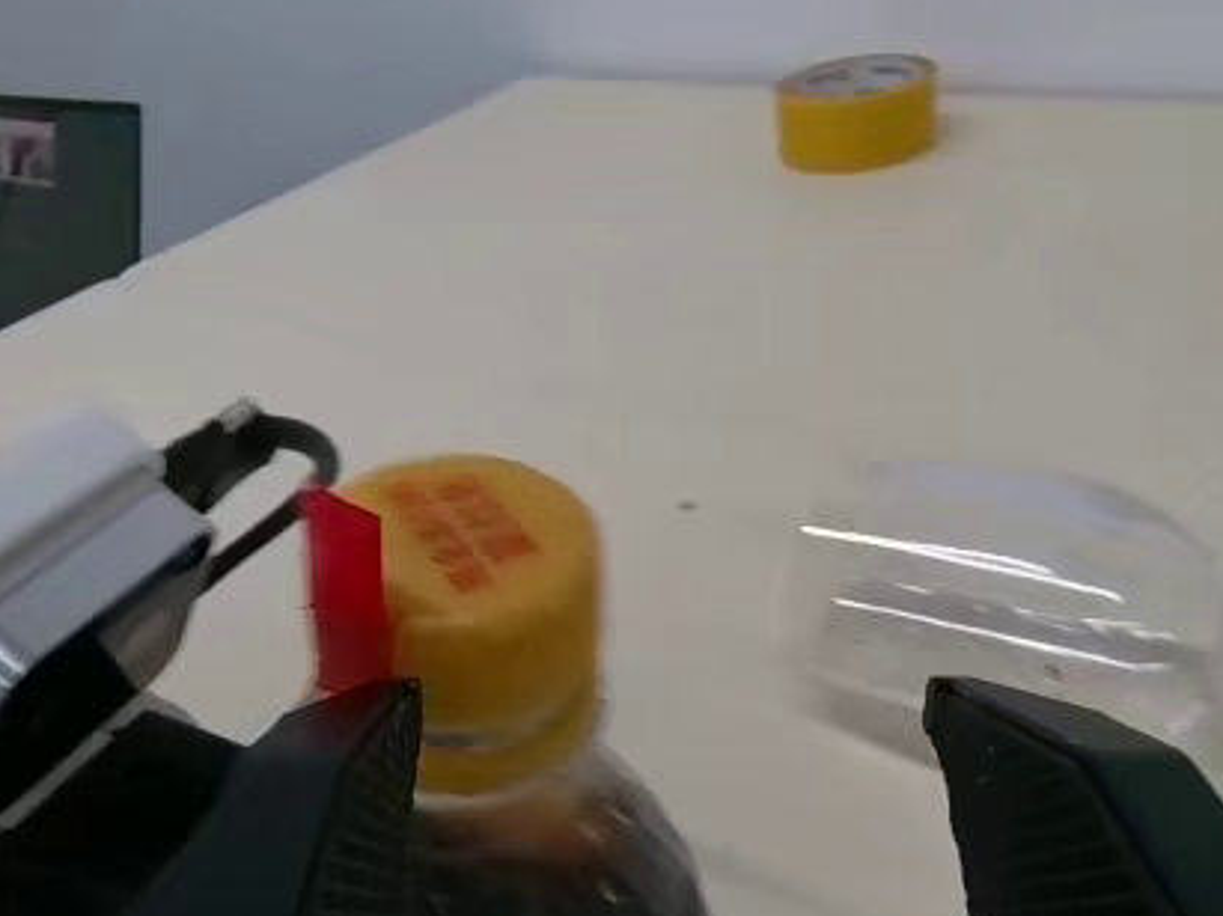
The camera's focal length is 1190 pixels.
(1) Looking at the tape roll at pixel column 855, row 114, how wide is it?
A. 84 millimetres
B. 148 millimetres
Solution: A
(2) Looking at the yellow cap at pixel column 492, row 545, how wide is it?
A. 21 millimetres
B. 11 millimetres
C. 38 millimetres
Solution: A
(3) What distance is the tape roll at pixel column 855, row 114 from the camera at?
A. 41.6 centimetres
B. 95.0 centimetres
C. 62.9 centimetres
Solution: C
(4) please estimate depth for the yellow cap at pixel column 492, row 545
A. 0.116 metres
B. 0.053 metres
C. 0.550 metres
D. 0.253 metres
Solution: A
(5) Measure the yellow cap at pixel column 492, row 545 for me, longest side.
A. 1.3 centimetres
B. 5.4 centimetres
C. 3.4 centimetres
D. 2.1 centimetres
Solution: C
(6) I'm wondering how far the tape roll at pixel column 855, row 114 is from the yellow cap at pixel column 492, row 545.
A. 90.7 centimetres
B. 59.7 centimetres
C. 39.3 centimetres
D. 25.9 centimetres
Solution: B
